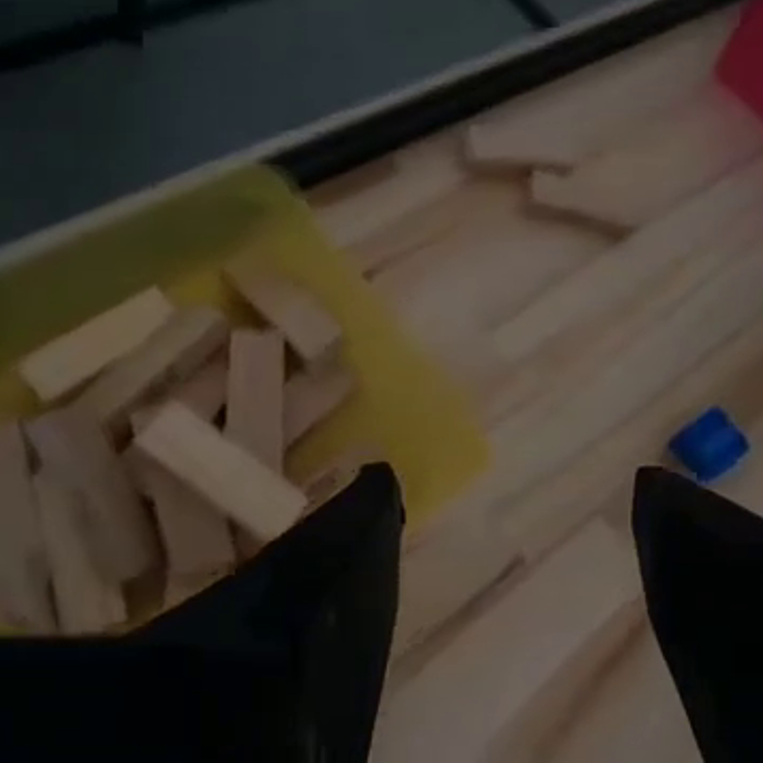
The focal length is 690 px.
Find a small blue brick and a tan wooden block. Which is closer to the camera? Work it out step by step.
Small blue brick: pixel (706, 445), depth: about 39.3 cm
Tan wooden block: pixel (9, 558), depth: about 27.3 cm
Depths: 27.3 < 39.3
Closer: tan wooden block
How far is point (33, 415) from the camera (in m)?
0.315
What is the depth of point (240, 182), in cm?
33.2
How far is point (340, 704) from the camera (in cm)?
7.1
